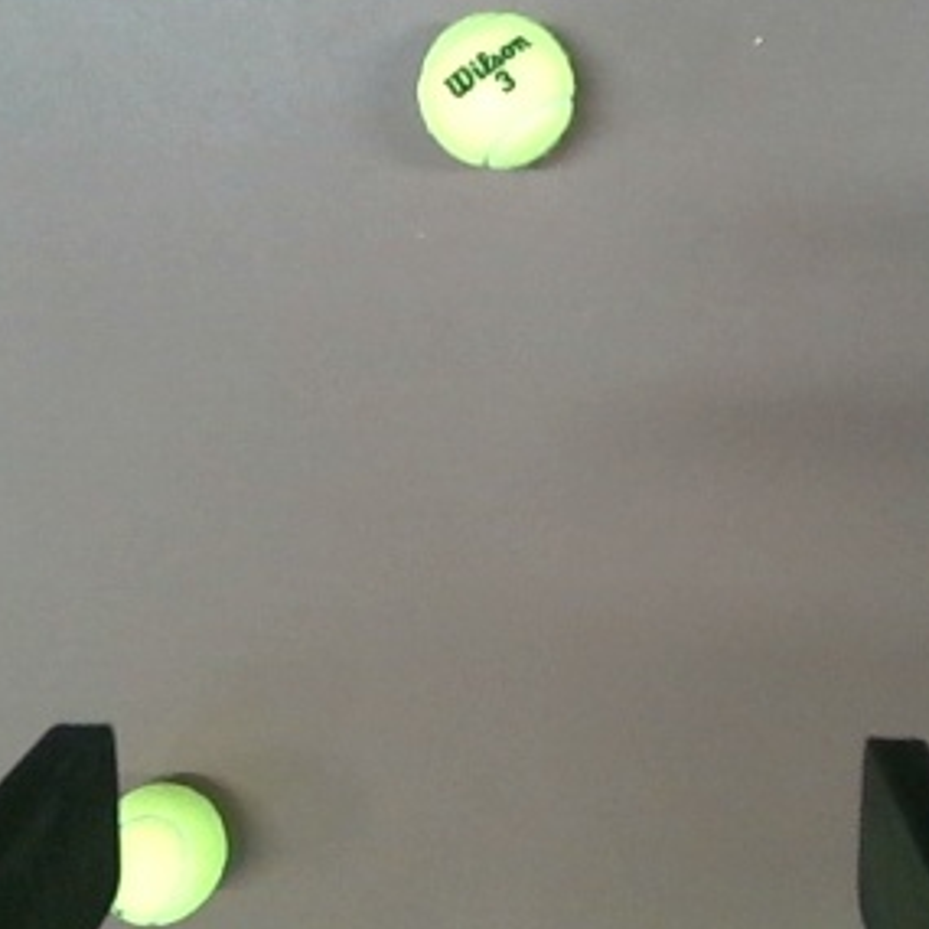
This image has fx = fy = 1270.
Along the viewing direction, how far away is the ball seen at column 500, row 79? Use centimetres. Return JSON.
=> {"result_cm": 53.5}
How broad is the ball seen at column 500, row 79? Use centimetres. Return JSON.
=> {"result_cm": 6.8}
